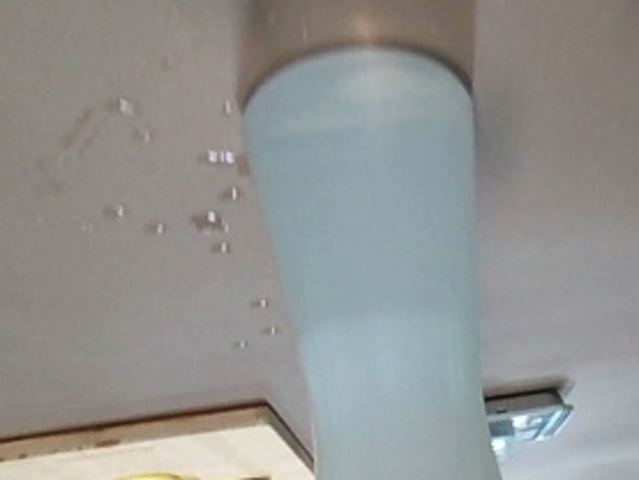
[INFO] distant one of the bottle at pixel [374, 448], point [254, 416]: point [254, 416]
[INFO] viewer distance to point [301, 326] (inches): 9.8
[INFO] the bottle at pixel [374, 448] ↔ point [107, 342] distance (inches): 11.2
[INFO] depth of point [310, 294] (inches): 9.7
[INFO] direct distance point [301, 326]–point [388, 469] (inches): 2.0
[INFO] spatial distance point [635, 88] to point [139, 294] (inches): 9.4
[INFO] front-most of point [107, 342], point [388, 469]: point [388, 469]
